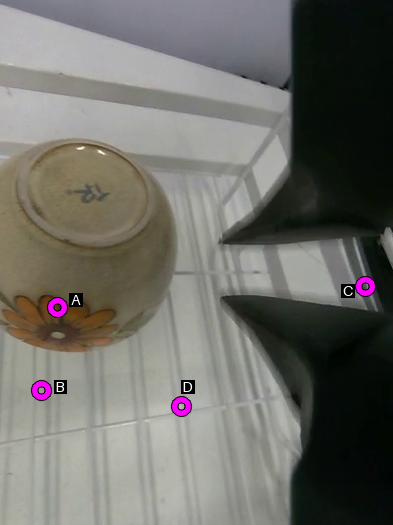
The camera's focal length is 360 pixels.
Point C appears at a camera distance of 35.8 cm.
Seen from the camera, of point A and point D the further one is point D.
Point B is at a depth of 21.4 cm.
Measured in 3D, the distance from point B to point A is 9.0 cm.
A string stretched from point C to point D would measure 22.3 cm.
